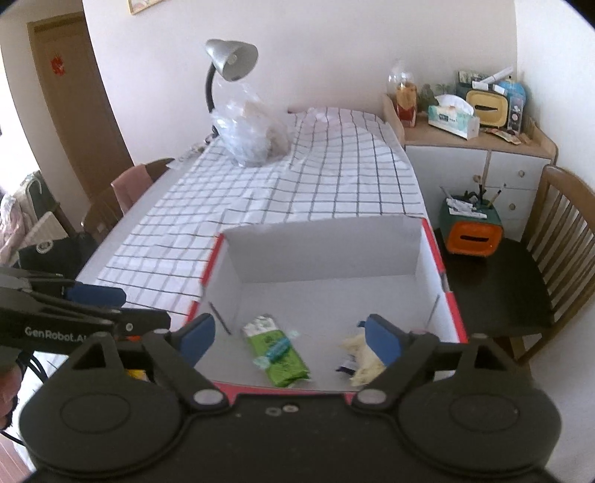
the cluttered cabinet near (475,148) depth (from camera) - 0.67 metres
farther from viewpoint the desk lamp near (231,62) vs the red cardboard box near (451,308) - The desk lamp
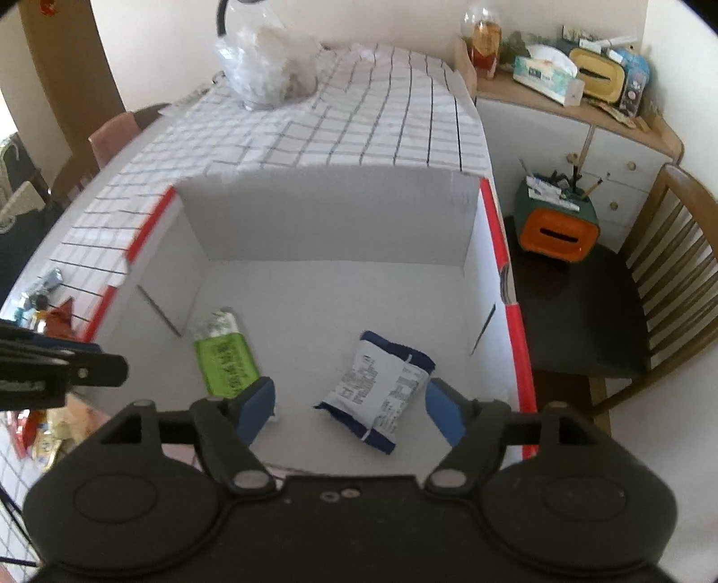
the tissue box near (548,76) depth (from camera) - 0.53 metres
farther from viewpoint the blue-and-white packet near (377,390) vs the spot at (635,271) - The spot at (635,271)
